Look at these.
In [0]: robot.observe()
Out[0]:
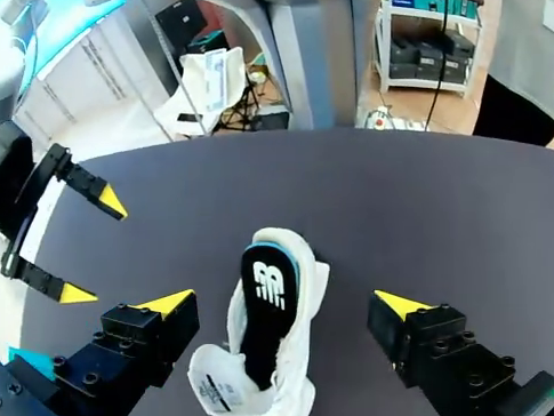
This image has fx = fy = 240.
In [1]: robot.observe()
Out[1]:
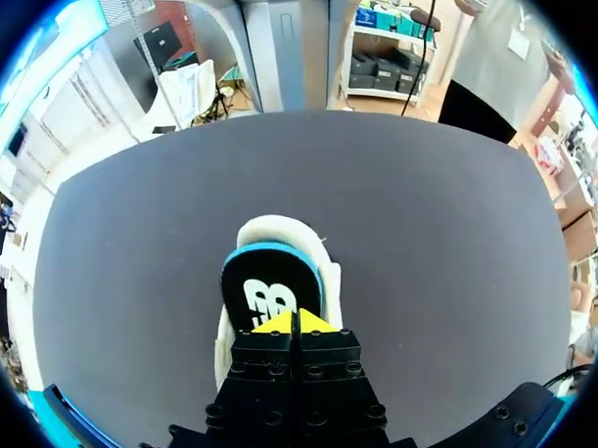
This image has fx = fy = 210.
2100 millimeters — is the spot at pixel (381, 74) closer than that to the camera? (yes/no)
Yes.
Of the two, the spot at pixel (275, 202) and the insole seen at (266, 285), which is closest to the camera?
The insole seen at (266, 285).
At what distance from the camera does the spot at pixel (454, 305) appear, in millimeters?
Approximately 184 millimeters.
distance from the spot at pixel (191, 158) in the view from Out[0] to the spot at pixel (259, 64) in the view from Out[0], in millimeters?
Approximately 1926 millimeters.
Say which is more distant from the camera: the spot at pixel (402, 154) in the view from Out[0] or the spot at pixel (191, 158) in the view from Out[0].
The spot at pixel (191, 158) in the view from Out[0].
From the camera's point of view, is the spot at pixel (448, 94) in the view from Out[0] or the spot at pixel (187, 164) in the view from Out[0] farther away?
The spot at pixel (448, 94) in the view from Out[0].
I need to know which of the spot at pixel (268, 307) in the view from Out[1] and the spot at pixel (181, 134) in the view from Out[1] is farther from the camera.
The spot at pixel (181, 134) in the view from Out[1].
